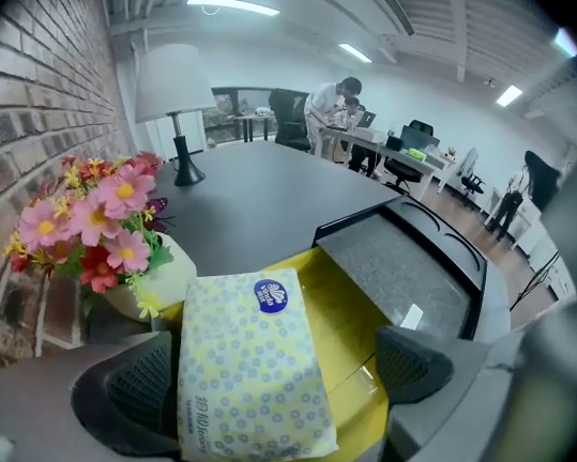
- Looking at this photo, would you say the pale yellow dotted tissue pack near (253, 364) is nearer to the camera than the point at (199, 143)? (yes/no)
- yes
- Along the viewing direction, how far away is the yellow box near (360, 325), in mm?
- The camera is 168 millimetres from the yellow box near (360, 325).
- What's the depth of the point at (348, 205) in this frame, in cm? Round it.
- It's about 39 centimetres away.
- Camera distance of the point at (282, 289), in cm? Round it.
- 11 centimetres or so.
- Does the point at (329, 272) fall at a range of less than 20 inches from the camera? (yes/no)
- yes
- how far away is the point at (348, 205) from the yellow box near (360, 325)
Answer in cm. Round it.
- They're about 29 centimetres apart.
